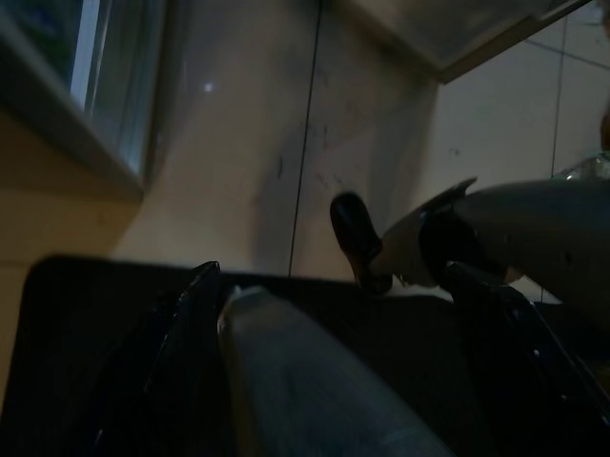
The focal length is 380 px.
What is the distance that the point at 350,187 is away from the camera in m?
0.680

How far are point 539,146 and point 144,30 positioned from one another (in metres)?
0.789

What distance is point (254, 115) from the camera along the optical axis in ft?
2.062

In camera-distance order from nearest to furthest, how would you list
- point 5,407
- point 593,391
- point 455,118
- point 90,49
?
point 593,391, point 90,49, point 5,407, point 455,118

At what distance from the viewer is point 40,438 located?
1.782 feet

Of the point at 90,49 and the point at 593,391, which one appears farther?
the point at 90,49

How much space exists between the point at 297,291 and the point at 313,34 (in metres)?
0.443

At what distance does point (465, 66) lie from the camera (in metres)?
0.664

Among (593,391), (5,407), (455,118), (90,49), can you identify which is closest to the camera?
(593,391)

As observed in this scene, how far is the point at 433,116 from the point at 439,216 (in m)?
0.444

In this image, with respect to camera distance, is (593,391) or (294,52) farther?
(294,52)

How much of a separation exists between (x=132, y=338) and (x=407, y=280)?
441mm

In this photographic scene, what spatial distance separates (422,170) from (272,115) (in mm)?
302

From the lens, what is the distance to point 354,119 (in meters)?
0.681

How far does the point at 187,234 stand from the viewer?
600 mm

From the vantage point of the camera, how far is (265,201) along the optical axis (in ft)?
2.086

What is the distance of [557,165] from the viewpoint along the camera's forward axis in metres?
0.830

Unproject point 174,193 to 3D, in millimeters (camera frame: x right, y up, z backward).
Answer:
(-206, 58, -594)

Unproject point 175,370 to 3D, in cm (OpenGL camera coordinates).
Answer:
(-2.8, -3.0, -8.0)

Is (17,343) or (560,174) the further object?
(560,174)

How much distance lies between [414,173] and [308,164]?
0.684 ft

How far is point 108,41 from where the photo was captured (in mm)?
368

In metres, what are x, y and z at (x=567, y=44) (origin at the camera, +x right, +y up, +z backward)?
(0.582, 0.418, -0.844)
